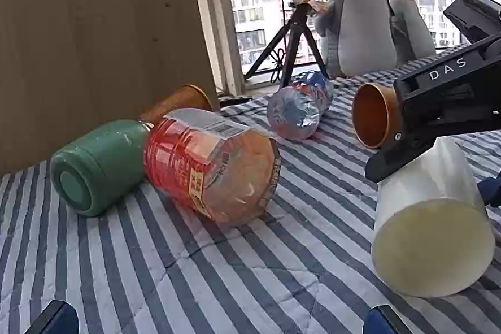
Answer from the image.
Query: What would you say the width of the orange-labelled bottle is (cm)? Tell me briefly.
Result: The orange-labelled bottle: about 7.4 centimeters.
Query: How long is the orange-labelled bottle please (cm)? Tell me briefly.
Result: close to 11.9 centimeters
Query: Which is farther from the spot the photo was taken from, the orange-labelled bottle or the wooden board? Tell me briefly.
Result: The wooden board is deeper.
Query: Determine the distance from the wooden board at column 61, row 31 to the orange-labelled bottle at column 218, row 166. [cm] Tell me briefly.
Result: ~42.3 centimeters
